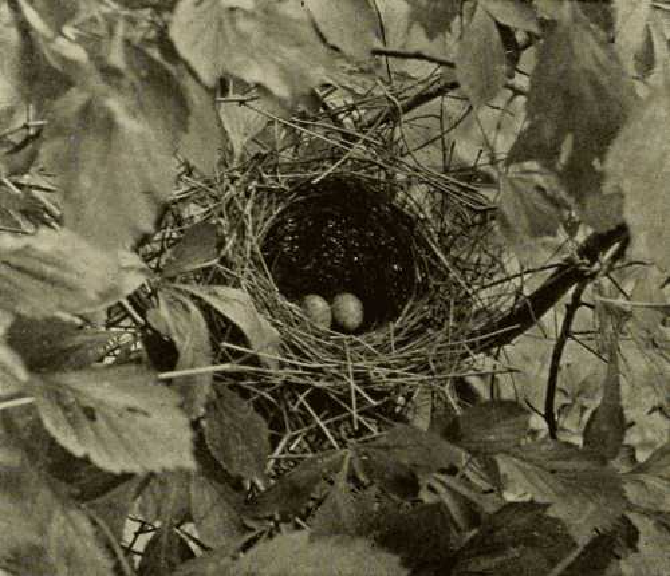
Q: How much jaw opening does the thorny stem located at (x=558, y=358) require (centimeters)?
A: 0.4 cm
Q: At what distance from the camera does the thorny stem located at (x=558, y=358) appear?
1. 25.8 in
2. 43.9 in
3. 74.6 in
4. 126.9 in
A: 1. 25.8 in
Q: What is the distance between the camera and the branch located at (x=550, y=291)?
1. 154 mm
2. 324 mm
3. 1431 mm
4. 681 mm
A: 4. 681 mm
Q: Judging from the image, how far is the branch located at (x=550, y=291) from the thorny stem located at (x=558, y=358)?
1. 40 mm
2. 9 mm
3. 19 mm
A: 1. 40 mm
